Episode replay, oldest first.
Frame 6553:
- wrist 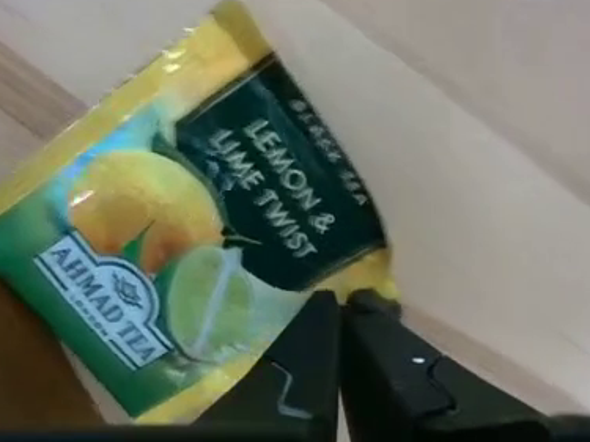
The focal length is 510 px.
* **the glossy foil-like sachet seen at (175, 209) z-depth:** 0.104 m.
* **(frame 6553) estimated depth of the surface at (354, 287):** 0.106 m.
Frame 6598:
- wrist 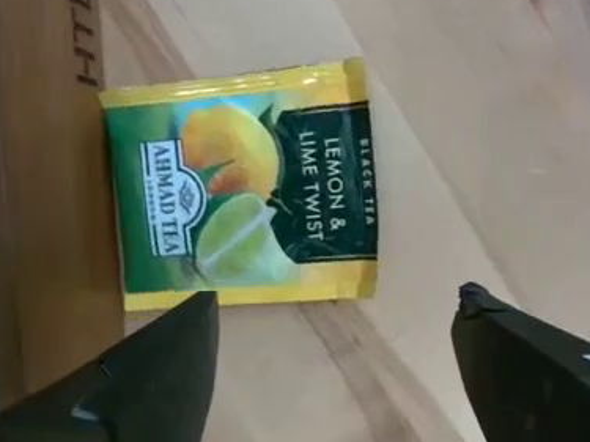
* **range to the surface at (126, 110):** 0.149 m.
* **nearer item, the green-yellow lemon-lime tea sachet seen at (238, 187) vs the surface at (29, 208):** The surface at (29, 208).
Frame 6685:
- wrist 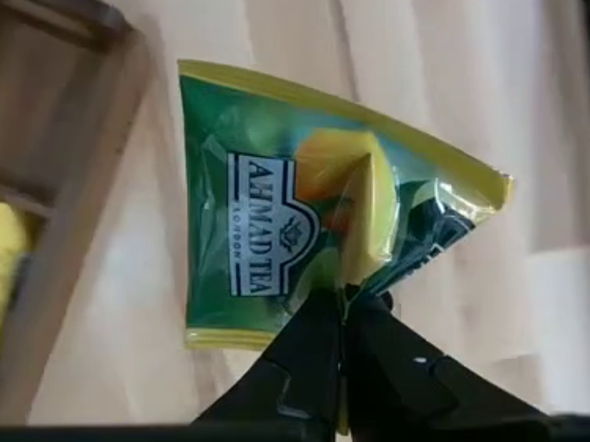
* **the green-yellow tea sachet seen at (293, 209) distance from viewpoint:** 0.100 m.
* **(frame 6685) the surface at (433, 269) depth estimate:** 0.271 m.
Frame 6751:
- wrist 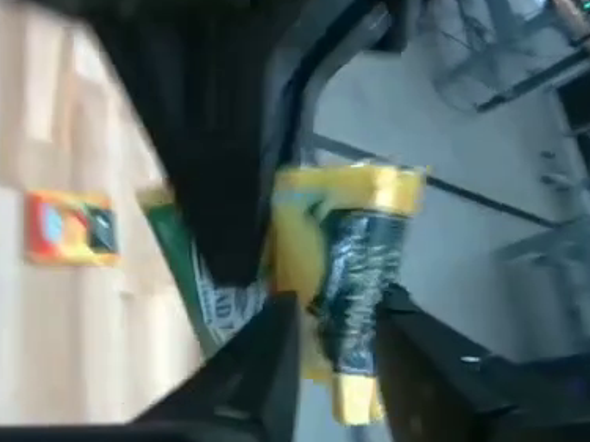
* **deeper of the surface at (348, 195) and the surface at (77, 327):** The surface at (77, 327).
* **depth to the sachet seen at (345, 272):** 0.114 m.
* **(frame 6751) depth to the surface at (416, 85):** 3.175 m.
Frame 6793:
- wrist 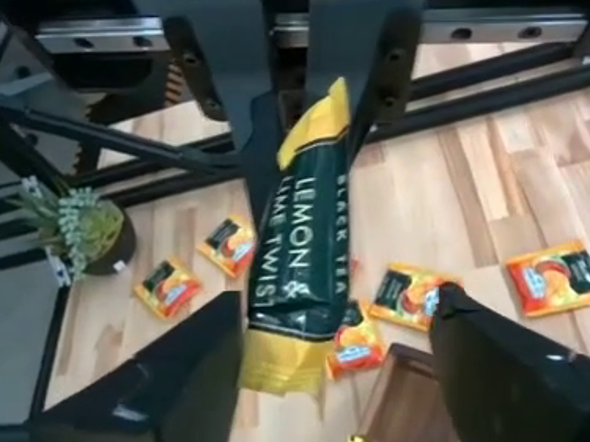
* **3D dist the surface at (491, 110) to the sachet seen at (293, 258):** 0.588 m.
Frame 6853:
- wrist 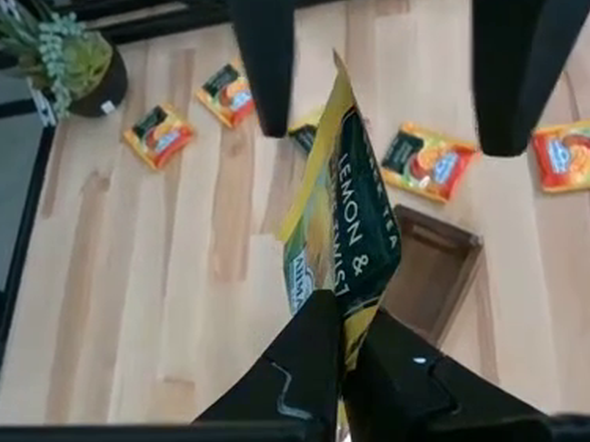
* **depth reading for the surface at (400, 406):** 0.065 m.
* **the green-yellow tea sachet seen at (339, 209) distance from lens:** 0.105 m.
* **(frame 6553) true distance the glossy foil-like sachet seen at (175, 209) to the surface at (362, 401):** 0.052 m.
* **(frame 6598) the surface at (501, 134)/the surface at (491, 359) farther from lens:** The surface at (501, 134).
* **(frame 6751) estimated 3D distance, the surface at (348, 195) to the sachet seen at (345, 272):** 0.017 m.
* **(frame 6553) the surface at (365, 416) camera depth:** 0.082 m.
